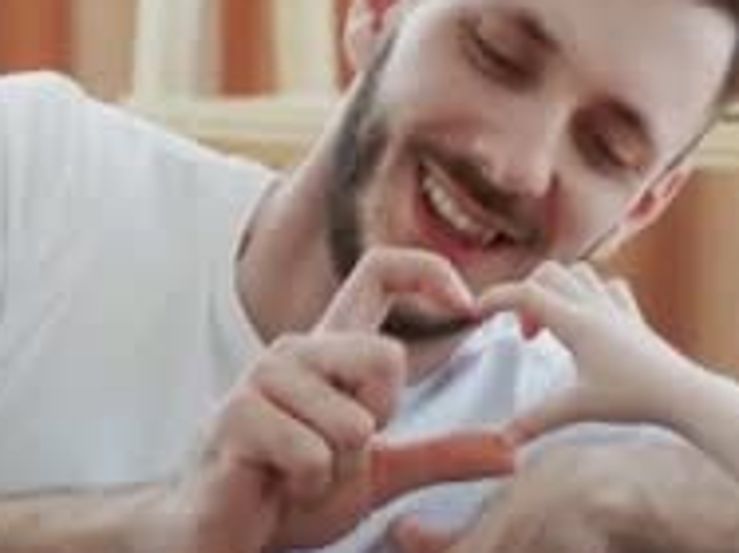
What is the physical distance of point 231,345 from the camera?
1.64 meters

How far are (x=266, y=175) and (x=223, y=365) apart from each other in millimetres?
130

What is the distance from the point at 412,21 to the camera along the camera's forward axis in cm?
167

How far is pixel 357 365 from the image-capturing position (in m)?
1.38

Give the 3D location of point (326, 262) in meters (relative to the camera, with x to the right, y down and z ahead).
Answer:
(-0.02, -0.01, 1.66)

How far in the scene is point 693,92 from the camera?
1651mm

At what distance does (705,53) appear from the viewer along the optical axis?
5.44 ft

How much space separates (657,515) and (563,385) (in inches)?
4.5

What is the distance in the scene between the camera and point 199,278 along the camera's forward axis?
1654 millimetres

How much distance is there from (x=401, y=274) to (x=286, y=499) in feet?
0.41

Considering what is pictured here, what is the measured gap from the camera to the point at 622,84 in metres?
1.61

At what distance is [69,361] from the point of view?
5.33 feet

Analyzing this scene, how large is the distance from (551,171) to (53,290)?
257 mm

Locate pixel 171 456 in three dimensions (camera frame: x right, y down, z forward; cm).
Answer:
(-10, 9, 163)

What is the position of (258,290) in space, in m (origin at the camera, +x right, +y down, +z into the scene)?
(-0.06, 0.01, 1.65)

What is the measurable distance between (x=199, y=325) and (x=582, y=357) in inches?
8.7

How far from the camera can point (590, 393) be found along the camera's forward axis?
153cm

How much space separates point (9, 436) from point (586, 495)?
0.30 m
